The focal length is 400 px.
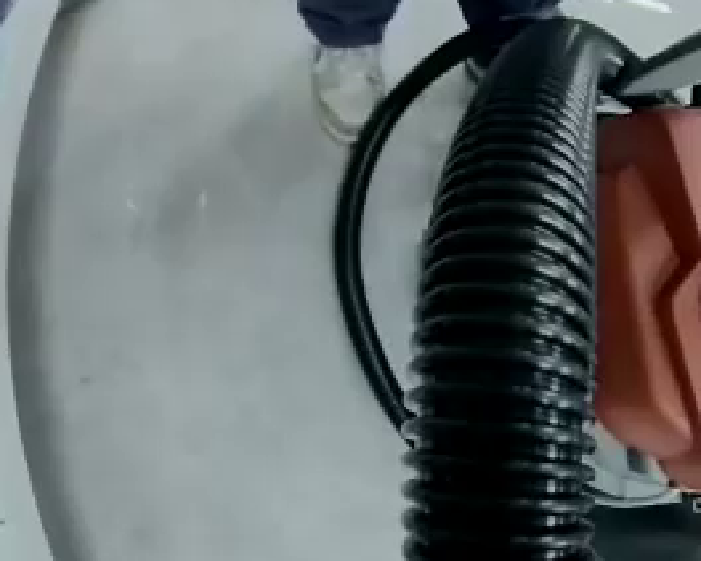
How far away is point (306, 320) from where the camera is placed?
0.518m

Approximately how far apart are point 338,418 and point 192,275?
0.259 m

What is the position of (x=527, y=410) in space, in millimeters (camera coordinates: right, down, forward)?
(32, 23, 67)

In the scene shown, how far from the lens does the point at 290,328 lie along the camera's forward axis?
0.518 m

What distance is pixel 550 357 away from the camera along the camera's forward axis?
7.2 cm

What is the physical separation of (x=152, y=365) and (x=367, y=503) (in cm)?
32.0

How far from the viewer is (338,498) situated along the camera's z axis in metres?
0.448

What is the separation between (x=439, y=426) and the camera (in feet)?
0.247

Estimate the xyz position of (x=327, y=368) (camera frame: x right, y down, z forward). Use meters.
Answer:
(-0.029, 0.102, 0.498)

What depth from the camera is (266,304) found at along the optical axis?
20.86 inches

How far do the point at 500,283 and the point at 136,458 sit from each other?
553mm

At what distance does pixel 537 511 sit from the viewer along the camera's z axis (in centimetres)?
5.9

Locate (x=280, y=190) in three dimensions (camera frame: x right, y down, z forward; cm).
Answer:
(-9.1, -11.6, 57.4)

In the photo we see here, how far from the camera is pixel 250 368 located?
508mm

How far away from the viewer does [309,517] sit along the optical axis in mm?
445

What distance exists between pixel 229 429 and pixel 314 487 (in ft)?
0.411

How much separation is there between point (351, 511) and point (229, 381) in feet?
0.709
